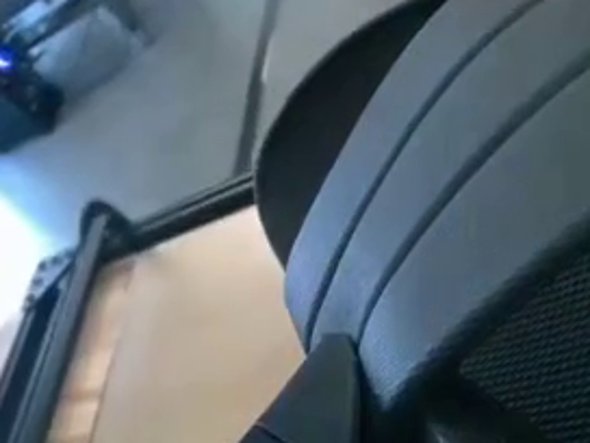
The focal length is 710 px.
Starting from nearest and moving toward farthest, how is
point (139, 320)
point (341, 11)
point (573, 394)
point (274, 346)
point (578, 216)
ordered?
point (578, 216) < point (573, 394) < point (274, 346) < point (139, 320) < point (341, 11)

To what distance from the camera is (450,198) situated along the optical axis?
9.7 cm

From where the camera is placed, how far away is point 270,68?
8.785ft

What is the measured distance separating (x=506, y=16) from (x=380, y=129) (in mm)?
27

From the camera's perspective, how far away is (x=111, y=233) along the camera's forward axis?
2.394 ft

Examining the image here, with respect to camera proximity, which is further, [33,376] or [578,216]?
[33,376]

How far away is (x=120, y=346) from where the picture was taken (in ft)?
2.034

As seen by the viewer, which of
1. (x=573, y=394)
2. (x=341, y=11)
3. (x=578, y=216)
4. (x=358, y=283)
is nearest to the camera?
(x=578, y=216)

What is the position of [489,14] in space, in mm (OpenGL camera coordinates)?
(32, 34, -117)

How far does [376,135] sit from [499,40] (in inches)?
1.00

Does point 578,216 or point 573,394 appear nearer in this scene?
point 578,216

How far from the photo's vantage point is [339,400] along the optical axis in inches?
3.15

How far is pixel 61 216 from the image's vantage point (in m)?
2.990

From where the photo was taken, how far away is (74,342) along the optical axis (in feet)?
2.174

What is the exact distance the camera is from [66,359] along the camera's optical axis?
25.49 inches

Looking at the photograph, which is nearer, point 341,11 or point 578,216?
point 578,216

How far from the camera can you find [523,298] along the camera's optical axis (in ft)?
0.265

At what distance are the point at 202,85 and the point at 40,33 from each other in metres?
1.481

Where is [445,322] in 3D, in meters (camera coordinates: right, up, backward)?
(0.018, -0.012, -0.085)

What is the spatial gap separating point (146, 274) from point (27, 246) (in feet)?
8.371

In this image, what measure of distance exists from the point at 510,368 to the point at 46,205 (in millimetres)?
3201

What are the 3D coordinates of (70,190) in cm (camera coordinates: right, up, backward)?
(-96.0, 13.4, -308.9)
